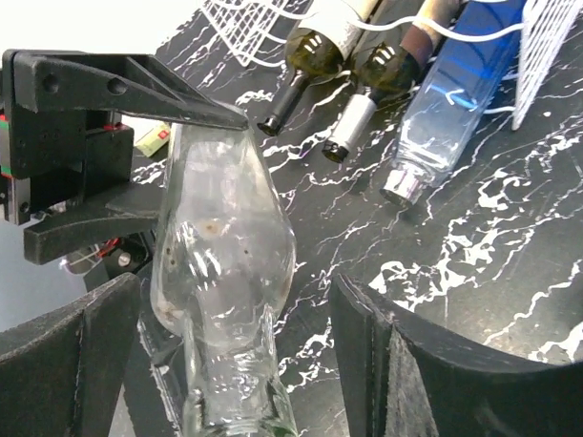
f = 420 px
> The gripper must shift which way to line up with the wine bottle near x=322, y=38, left or right?
right
> Would the gripper have to move left or right to meet the rack near x=544, y=21?
right
> The wine bottle near x=322, y=38: still ahead of the fingertips after they advance 20 centimetres in the direction they face? True or false?
true
> What is the distance that the fingertips are from the blue bottle near x=471, y=64? In cm, please.
around 34 centimetres
> 60 centimetres forward along the gripper axis — would that still leave it short of the rack near x=544, y=21? True or false?
false
